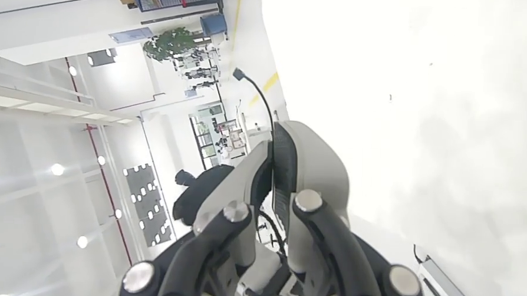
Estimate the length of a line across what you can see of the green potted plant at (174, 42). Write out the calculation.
True size ~ 117.0 cm
Edges: (145, 52), (194, 36)
Size in pixels = sqrt((194 - 145)**2 + (52 - 36)**2) = 52 px
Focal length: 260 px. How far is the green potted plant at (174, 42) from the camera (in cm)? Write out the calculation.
Depth = focal length * true size / size in pixels = 260 * 117.0 / 52 = 585.0 cm
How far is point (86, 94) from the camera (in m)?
6.83
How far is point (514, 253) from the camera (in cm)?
23.1
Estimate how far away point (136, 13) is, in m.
5.08
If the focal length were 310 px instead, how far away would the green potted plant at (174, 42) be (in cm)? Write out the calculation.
Depth = focal length * true size / size in pixels = 310 * 117.0 / 52 = 697.5 cm
